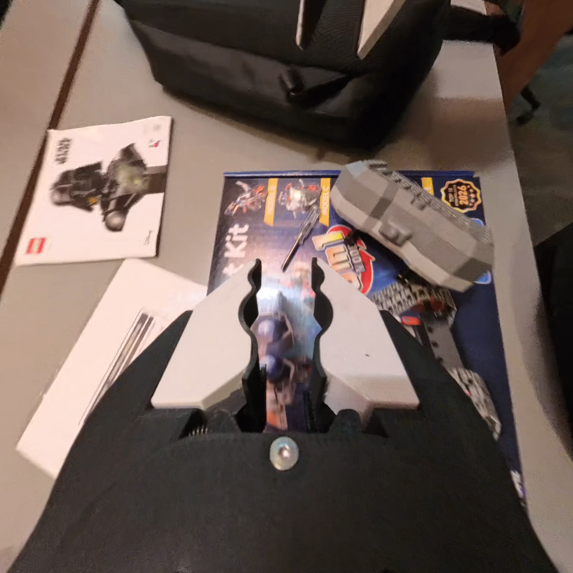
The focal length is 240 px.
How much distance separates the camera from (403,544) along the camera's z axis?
3.8 centimetres

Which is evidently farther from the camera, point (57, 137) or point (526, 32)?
point (526, 32)

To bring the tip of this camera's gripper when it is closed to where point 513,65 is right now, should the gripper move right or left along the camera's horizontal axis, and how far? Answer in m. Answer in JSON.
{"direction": "right", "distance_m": 0.522}

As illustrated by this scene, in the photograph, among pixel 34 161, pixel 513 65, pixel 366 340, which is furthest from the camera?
pixel 513 65

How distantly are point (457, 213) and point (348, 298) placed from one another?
0.112 m

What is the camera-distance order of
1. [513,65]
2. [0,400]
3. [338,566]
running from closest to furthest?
[338,566], [0,400], [513,65]

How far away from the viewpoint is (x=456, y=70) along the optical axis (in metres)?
0.297

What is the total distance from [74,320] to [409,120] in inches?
17.66

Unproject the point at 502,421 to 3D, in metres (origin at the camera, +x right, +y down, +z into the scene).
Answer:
(0.140, 0.087, 0.156)

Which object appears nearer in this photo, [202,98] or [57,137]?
[202,98]

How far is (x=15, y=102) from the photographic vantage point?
36.2 cm

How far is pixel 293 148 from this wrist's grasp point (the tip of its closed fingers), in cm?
20.8

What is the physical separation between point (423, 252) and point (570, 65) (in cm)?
236.7

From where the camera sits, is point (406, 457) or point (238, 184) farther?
point (238, 184)

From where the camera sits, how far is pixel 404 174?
208 mm

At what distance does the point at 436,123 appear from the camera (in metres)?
0.281

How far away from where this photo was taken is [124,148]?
0.317 meters

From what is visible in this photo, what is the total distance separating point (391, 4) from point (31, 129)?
48.6 cm

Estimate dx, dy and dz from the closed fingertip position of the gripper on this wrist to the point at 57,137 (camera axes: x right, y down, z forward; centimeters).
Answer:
(-31.8, -19.1, 18.1)

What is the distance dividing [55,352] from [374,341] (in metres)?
0.336

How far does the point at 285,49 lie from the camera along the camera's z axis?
229mm

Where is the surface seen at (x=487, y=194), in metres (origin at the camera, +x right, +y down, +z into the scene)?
(0.213, -0.097, 0.254)

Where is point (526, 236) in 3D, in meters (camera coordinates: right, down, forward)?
(0.240, -0.050, 0.240)

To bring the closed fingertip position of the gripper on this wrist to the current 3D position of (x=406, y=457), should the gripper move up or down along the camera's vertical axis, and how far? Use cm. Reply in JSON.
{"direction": "down", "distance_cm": 5.0}

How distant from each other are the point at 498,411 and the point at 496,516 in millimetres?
156

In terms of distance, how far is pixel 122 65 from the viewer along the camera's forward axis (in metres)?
0.359

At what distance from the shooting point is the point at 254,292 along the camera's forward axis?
104 mm
